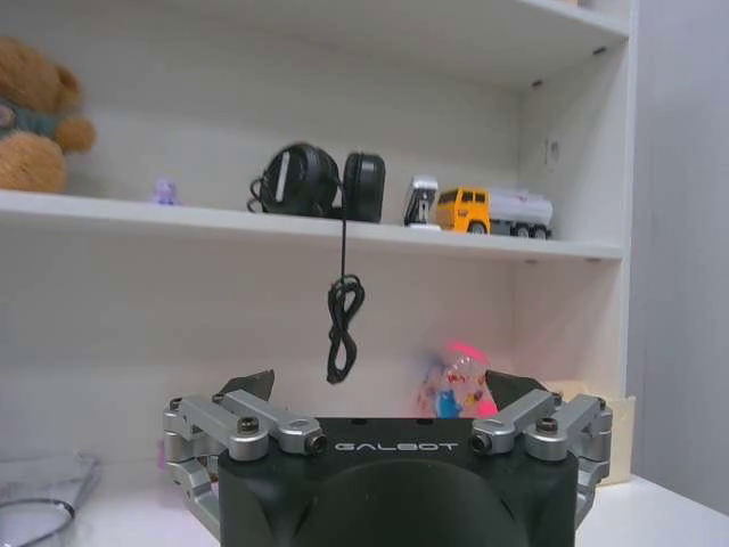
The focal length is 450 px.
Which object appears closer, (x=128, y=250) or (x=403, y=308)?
(x=128, y=250)

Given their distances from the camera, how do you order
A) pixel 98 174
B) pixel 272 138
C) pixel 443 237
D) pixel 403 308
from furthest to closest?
1. pixel 403 308
2. pixel 272 138
3. pixel 98 174
4. pixel 443 237

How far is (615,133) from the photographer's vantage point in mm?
711

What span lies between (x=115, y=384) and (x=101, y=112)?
394 millimetres

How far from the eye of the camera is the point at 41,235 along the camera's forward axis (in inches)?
23.67

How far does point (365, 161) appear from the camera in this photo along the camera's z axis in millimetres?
554

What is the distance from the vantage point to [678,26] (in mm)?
1066

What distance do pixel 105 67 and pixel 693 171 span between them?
3.956 ft

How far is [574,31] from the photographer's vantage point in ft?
2.245

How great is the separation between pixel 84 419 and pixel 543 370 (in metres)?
0.763

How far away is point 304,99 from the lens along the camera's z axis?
0.746 metres

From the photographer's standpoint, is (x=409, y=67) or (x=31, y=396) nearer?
(x=31, y=396)

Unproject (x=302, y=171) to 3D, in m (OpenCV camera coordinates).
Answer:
(-0.068, -0.123, 0.524)

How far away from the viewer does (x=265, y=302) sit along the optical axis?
2.356ft

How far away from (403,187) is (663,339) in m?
0.769

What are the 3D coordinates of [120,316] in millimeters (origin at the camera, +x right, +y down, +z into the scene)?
(-347, 58, 641)

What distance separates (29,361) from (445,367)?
64.6 centimetres

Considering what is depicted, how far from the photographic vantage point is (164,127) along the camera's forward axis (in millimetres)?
666

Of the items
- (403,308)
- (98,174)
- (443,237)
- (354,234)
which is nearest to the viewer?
(354,234)

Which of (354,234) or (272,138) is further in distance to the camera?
(272,138)

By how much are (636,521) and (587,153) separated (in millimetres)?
559

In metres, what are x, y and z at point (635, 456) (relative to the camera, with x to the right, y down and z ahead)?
(0.696, 0.457, 1.118)

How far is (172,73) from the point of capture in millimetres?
668
